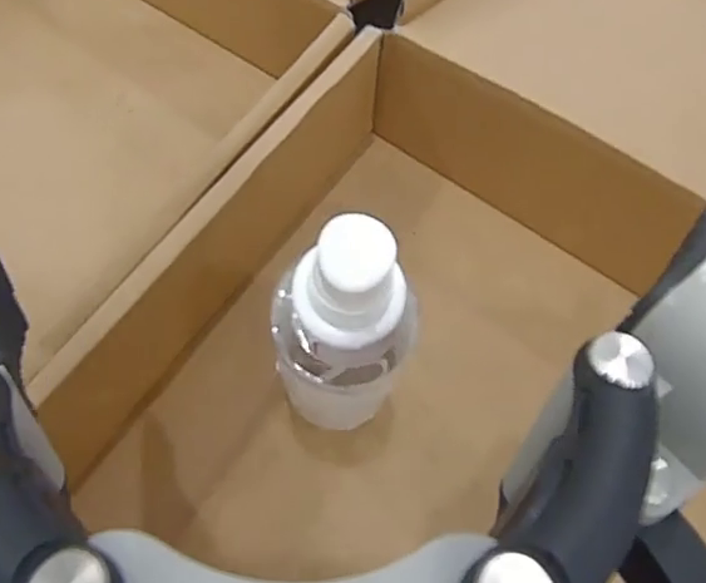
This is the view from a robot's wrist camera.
Q: I'd like the distance from the camera to the point at [113, 97]. [cm]
A: 28.3 cm
Q: Which has more distance from the camera: the point at [201, 9] or the point at [276, 171]?
A: the point at [201, 9]
Q: Say how far the point at [113, 97] is from the point at [465, 405]. [cm]
A: 21.8 cm
Q: The point at [465, 405] is how far from the camera (cm)?
A: 24.6 cm
Q: Not the pixel distance, the real one: how far is the point at [276, 171] from the point at [434, 393] (cm)?
A: 10.6 cm
Q: Q: distance between the point at [602, 39] and the point at [522, 178] (cm)?
A: 7.5 cm
